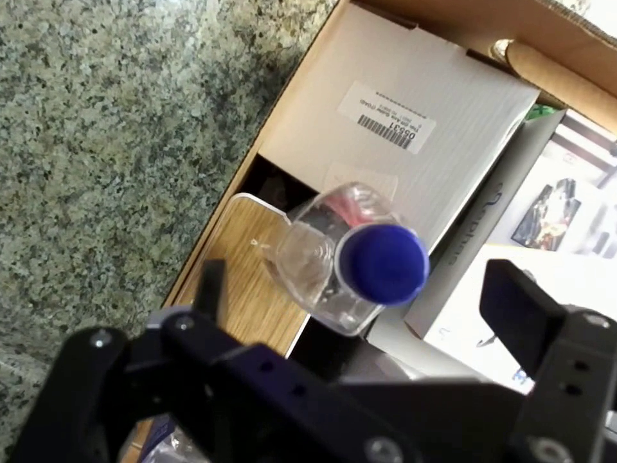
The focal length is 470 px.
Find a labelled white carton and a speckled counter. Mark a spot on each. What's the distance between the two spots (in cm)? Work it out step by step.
Labelled white carton: at (402, 84), depth ~ 33.6 cm
Speckled counter: at (17, 128), depth ~ 49.1 cm
Difference across the image ~ 35.8 cm
Depth difference = 49.1 - 33.6 = 15.5 cm
Distance = sqrt(difference across the image**2 + depth difference**2) = sqrt(35.8**2 + 15.5**2) = 39.0 cm
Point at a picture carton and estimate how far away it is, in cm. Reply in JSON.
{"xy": [562, 237], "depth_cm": 30.5}
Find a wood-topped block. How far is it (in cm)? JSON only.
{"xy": [253, 263], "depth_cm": 34.6}
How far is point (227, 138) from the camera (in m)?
0.51
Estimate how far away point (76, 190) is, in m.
0.50
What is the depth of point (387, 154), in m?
0.33
